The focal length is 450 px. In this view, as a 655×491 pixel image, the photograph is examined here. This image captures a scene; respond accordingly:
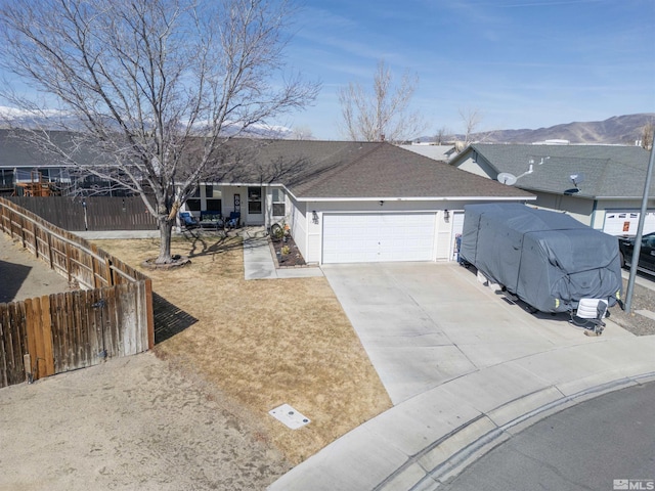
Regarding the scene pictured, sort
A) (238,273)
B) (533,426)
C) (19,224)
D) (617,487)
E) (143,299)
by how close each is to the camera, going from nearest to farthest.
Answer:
(617,487), (533,426), (143,299), (238,273), (19,224)

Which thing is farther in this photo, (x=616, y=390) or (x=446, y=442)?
(x=616, y=390)

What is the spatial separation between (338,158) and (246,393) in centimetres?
1520

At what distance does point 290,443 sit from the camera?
261 inches

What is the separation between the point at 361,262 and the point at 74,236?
357 inches

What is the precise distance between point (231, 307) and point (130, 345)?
319 centimetres

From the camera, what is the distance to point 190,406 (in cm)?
745

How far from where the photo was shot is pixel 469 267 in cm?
1606

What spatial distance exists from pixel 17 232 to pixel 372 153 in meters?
14.7

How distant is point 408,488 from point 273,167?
693 inches

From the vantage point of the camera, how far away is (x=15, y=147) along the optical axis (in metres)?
28.0

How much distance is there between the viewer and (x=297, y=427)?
700 centimetres

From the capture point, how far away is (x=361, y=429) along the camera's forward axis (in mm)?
7004

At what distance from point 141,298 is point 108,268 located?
1.96m

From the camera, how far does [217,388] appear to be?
8.04 meters

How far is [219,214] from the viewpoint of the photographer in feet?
71.7

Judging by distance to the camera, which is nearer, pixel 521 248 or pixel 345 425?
pixel 345 425

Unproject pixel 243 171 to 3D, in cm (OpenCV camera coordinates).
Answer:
(-388, -341, 2086)

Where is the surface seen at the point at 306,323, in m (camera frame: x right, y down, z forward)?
(-0.50, 1.87, 10.88)

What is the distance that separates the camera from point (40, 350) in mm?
7887

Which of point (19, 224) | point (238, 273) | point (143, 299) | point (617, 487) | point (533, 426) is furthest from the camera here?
point (19, 224)

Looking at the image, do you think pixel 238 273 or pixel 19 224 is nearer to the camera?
pixel 238 273

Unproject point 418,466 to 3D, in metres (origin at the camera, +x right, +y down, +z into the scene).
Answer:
(1.24, 3.04, 6.24)
